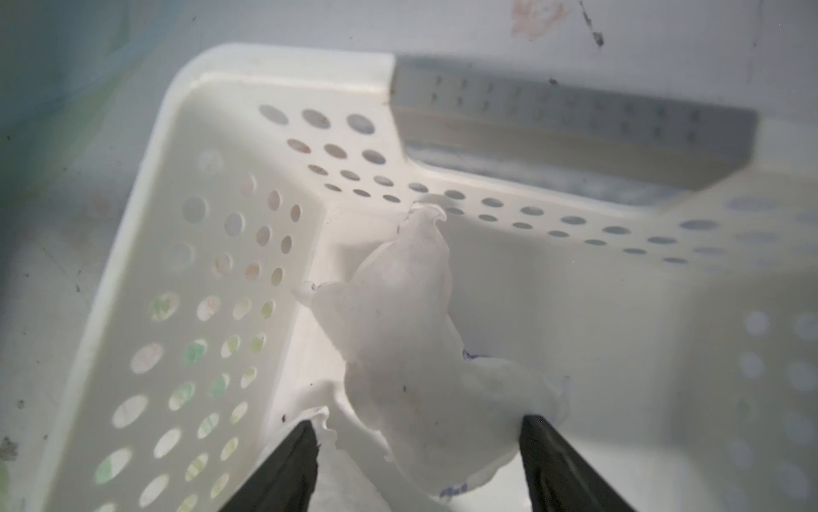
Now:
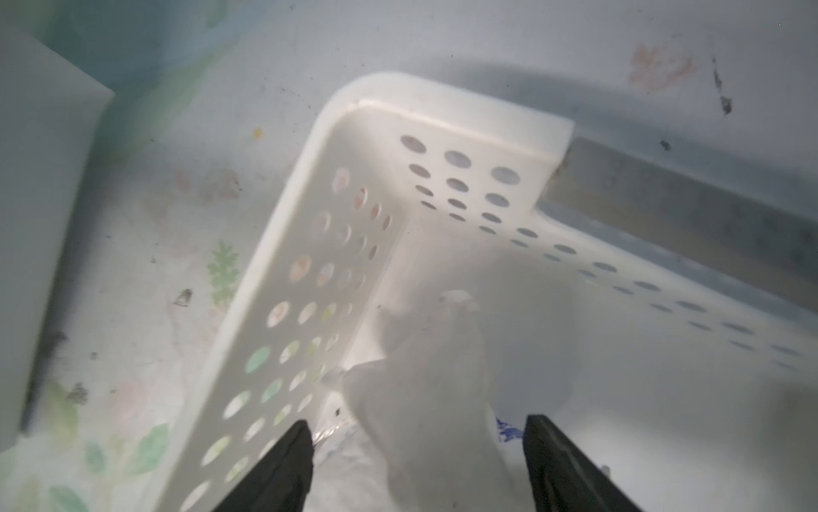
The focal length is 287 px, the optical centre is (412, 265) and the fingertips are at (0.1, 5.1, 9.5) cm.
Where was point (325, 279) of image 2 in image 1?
[224, 271]
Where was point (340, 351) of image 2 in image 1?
[275, 352]
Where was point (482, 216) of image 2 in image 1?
[377, 183]
